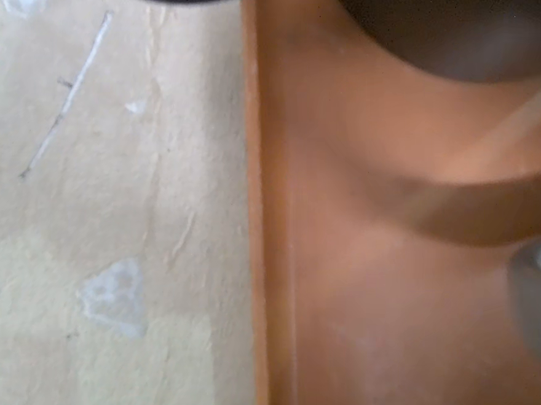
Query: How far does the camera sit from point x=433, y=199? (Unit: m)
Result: about 0.095 metres
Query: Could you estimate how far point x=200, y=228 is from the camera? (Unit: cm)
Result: about 9.9 centimetres
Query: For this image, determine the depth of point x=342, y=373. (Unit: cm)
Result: about 9.6 centimetres
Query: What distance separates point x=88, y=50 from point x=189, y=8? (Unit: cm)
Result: about 2.4 centimetres
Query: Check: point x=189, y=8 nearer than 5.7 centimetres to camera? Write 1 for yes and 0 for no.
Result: 0
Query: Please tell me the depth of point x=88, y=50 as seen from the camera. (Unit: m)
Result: about 0.099 metres
